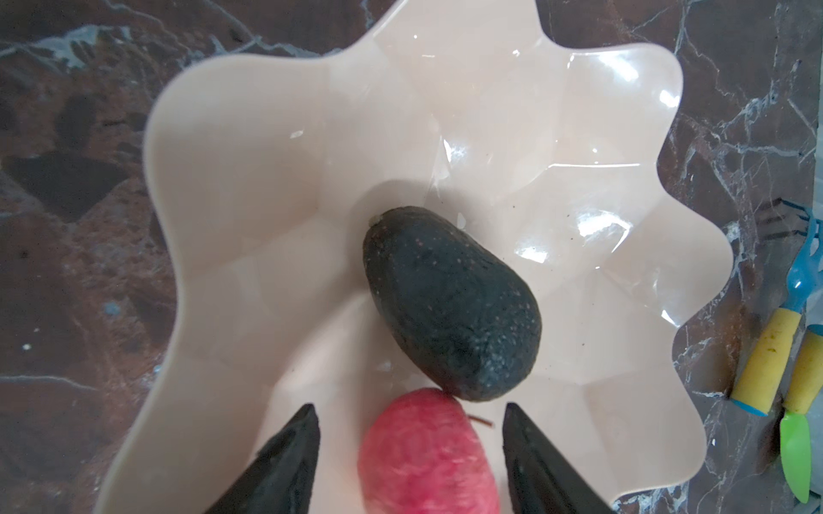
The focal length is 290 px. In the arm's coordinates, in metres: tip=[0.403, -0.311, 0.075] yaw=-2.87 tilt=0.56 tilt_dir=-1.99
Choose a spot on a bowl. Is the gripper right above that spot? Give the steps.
Bowl: pixel (481, 124)
Where the gripper would land: (369, 364)
Offset right in the picture ≈ 0.048 m
Offset up in the picture ≈ 0.107 m
Picture right, in the arm's axes = (cos(yaw), sin(yaw)) = (cos(-2.87), sin(-2.87)) = (-0.963, -0.268)
Picture up, in the arm's axes = (-sin(yaw), cos(yaw)) = (0.268, -0.963)
Move = offset right × picture right + offset up × picture up = 0.048 × (-0.963, -0.268) + 0.107 × (0.268, -0.963) = (-0.018, -0.116) m
Target = tip + move = (0.403, -0.311) + (-0.018, -0.116) = (0.385, -0.427) m
Length of the move = √((-0.018)² + (-0.116)²) = 0.117 m
Lined up (within 0.02 m)? 0.117 ≥ 0.02, so no
